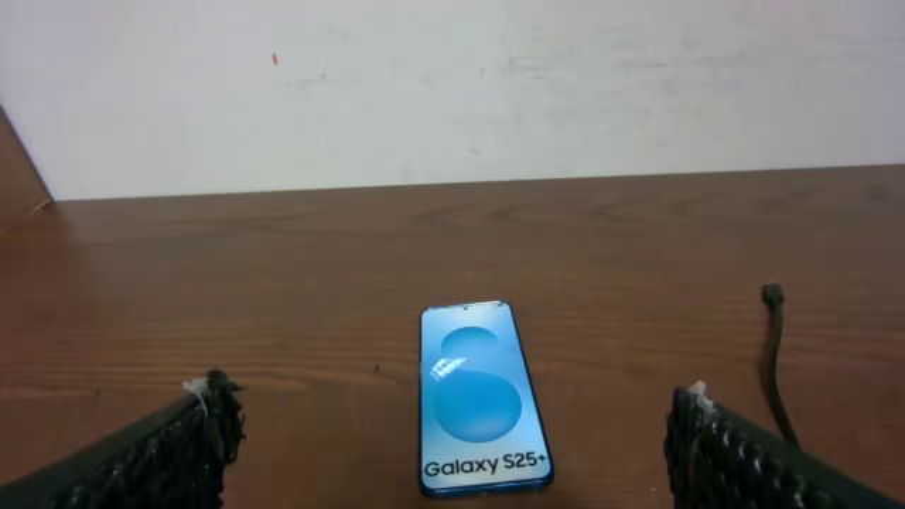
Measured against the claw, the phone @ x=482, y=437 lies right.
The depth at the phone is 27 cm.
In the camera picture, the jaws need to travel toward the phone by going down.
